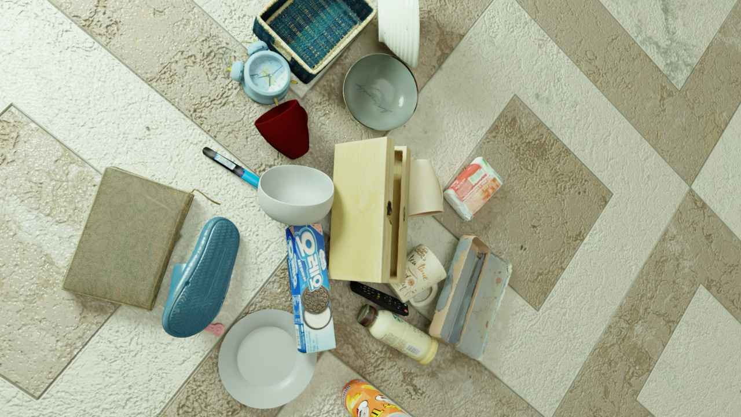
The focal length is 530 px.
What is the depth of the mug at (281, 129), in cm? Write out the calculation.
Opposite edges: (271, 108), (305, 154)
Real size parallel to the image plane ≈ 10.3 cm
Apparent size = √((305 - 271)² + (154 - 108)²) = 57 px
Depth = focal length × real size / apparent size = 530 × 10.3 / 57 = 95.8 cm
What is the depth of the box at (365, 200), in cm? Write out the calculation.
Opposite edges: (372, 138), (366, 282)
Real size parallel to the image plane ≈ 25.6 cm
Apparent size = √((372 - 366)² + (282 - 138)²) = 144 px
Depth = focal length × real size / apparent size = 530 × 25.6 / 144 = 94.2 cm
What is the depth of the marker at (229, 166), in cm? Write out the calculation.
Opposite edges: (203, 148), (258, 183)
Real size parallel to the image plane ≈ 11.7 cm
Apparent size = √((258 - 203)² + (183 - 148)²) = 65 px
Depth = focal length × real size / apparent size = 530 × 11.7 / 65 = 95.4 cm
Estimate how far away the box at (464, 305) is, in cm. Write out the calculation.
Opposite edges: (487, 246), (452, 345)
Real size parallel to the image plane ≈ 20.9 cm
Apparent size = √((487 - 452)² + (345 - 246)²) = 105 px
Depth = focal length × real size / apparent size = 530 × 20.9 / 105 = 105.5 cm
